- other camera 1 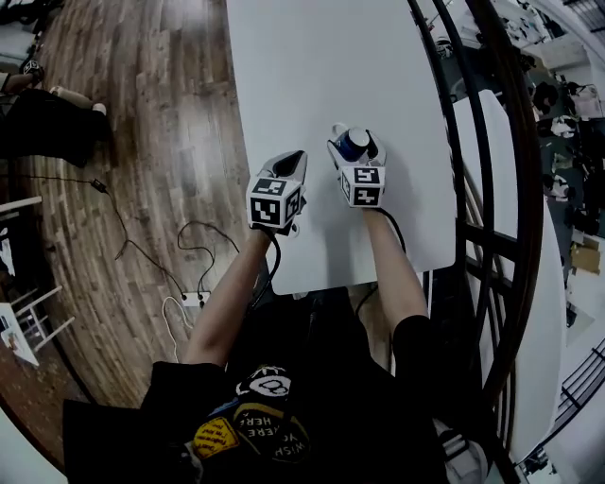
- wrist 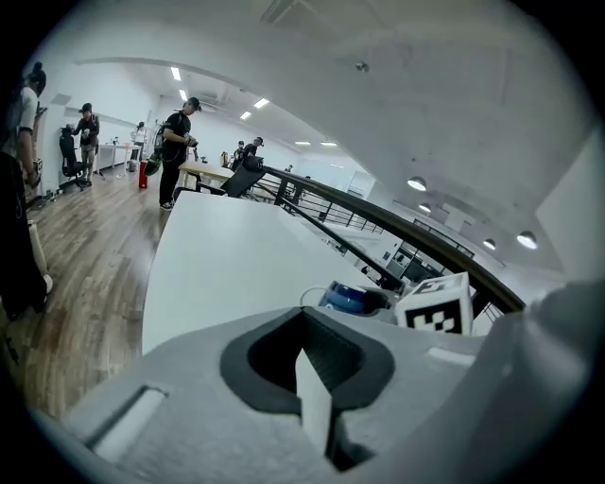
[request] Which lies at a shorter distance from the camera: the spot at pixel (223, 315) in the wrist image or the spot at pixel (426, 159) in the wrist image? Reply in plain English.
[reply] The spot at pixel (223, 315) in the wrist image is nearer the lens.
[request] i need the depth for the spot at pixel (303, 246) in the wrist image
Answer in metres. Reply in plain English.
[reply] Depth: 0.522 m.
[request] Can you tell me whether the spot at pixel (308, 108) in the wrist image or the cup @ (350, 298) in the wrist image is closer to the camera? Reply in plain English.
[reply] Pretty sure it's the cup @ (350, 298) in the wrist image.
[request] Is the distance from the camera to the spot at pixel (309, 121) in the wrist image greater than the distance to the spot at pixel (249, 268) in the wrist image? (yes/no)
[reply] Yes
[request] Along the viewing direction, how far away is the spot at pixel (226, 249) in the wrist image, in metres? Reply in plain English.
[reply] I'd estimate 0.336 m.
